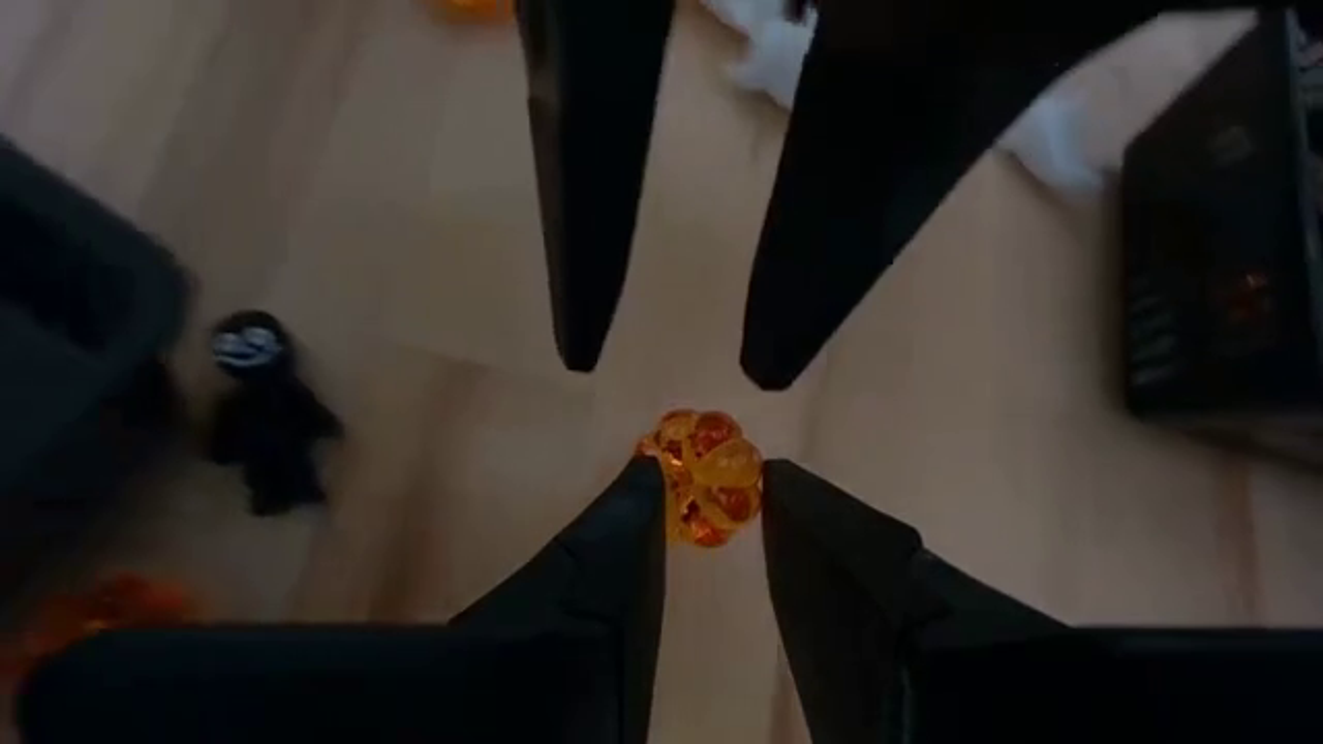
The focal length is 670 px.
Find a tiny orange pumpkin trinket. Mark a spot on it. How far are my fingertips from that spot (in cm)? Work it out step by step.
Where the fingertips would meet: at (728, 495), depth ≈ 11.0 cm
Tiny orange pumpkin trinket: at (699, 447), depth ≈ 11.2 cm
Forward = object depth - fingertip depth = 11.2 - 11.0 = 0.2 cm
Right of the fingertips ≈ -0.5 cm
Down from the fingertips ≈ -0.8 cm
Straight-line distance = √(forward² + right² + down²) = √(0.2² + (-0.5)² + (-0.8)²) = 1.0 cm
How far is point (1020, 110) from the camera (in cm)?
8.9
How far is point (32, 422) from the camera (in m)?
0.069
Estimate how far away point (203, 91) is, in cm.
13.2
